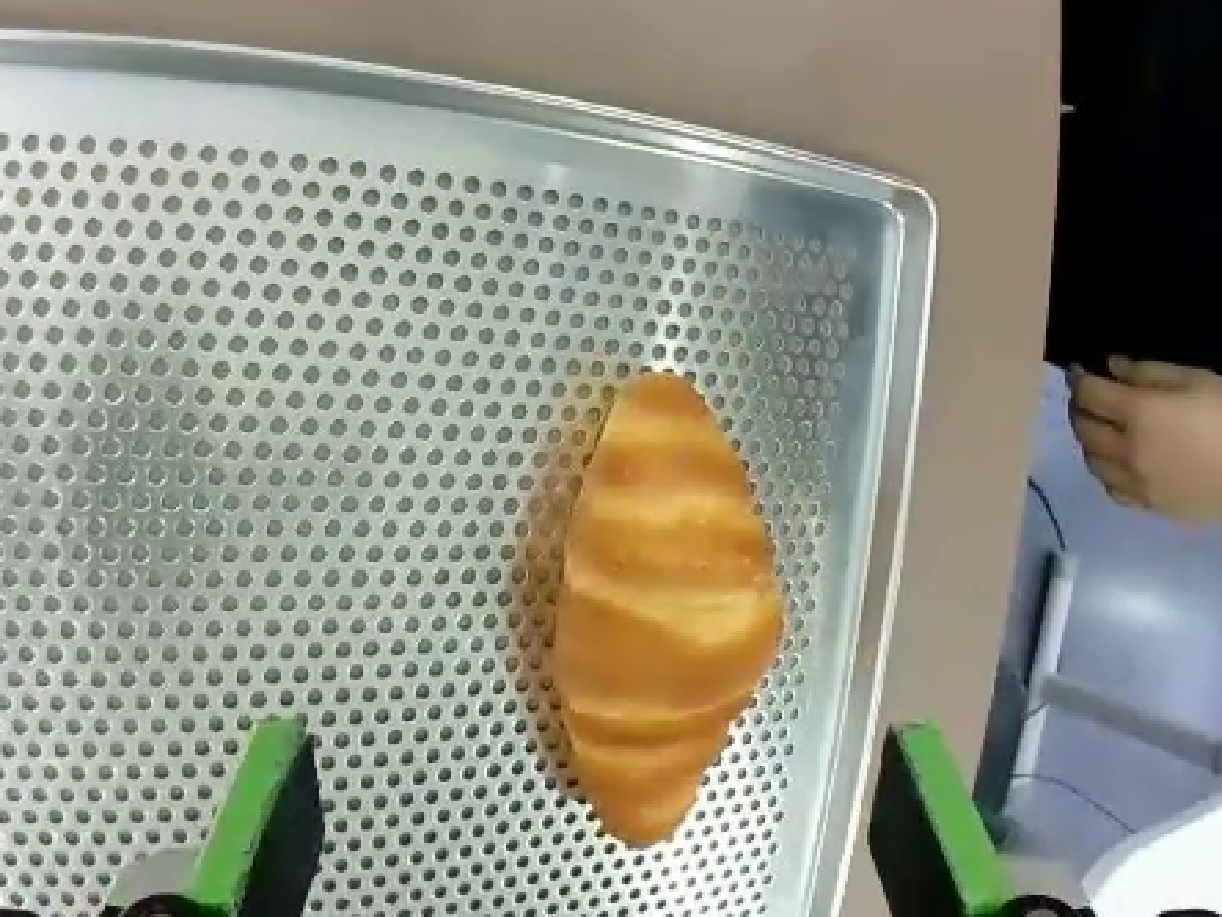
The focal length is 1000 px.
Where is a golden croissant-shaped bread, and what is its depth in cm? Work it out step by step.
Position in the image: (672, 601)
Edges: (560, 598), (782, 624)
Apparent size = √((782 - 560)² + (624 - 598)²) = 224 px
True size ≈ 6.5 cm
Distance = focal length × true size / apparent size = 1000 × 6.5 / 224 = 29.0 cm
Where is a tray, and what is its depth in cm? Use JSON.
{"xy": [163, 381], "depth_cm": 24.2}
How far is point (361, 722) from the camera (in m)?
0.279
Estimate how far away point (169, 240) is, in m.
0.238
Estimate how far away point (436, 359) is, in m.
0.275
